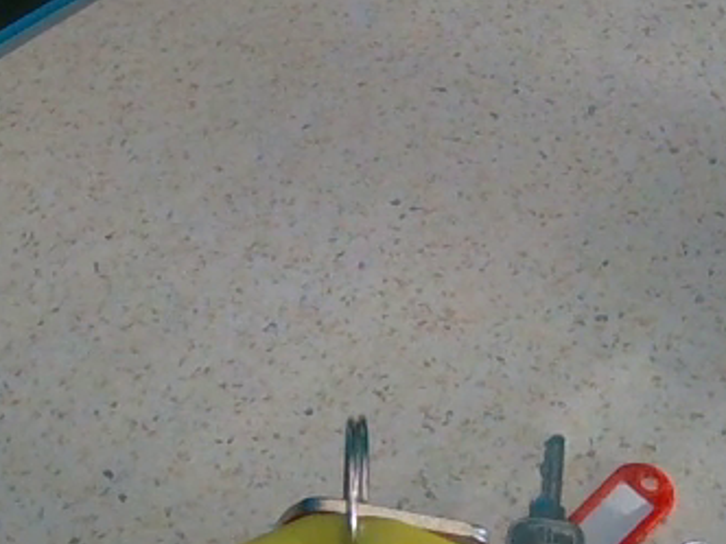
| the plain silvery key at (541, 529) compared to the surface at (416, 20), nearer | The plain silvery key at (541, 529). |
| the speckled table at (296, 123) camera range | 42.7 centimeters. |
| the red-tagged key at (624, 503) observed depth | 29.6 centimeters. |
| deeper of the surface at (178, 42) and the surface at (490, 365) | The surface at (178, 42). |
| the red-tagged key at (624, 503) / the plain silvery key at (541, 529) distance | 3.0 centimeters. |
